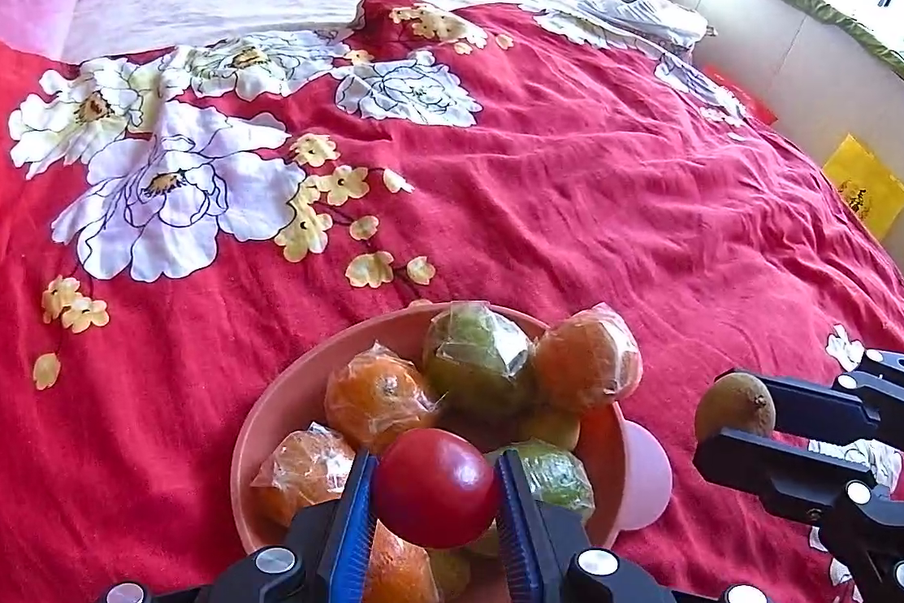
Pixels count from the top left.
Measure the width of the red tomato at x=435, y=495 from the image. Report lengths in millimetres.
Roughly 30mm.

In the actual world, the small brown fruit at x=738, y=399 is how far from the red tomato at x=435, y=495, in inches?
Roughly 3.5in.

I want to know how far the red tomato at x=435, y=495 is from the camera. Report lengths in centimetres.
Roughly 10.7cm.

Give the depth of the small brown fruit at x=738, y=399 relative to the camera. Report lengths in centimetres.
Roughly 12.3cm.

